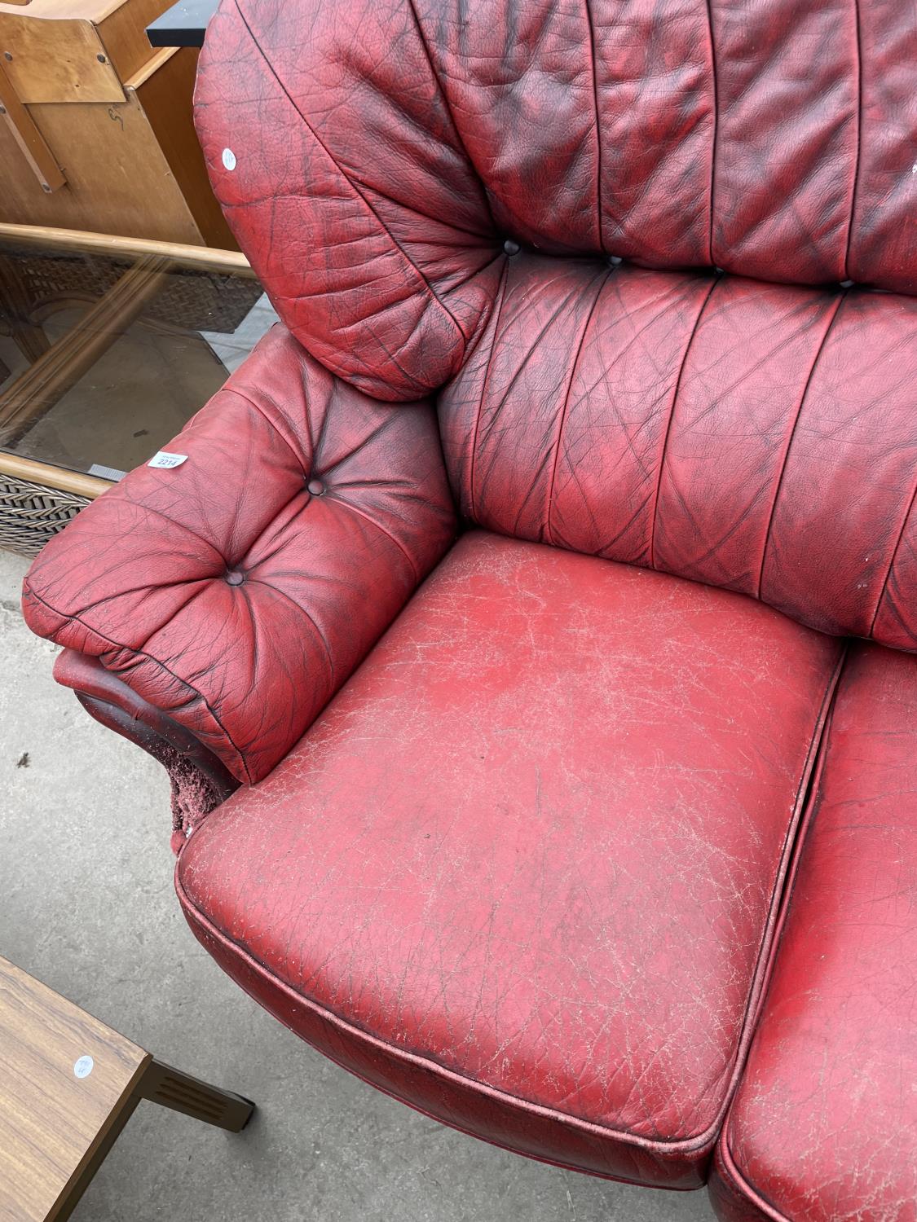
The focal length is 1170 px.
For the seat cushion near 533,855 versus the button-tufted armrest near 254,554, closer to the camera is the seat cushion.
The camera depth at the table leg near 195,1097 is 1.30 meters.
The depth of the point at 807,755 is 1.25 meters.
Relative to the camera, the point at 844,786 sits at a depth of 1.20 meters.
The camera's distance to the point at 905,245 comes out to 1.15 meters.
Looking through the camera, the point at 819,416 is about 1.23 meters away.
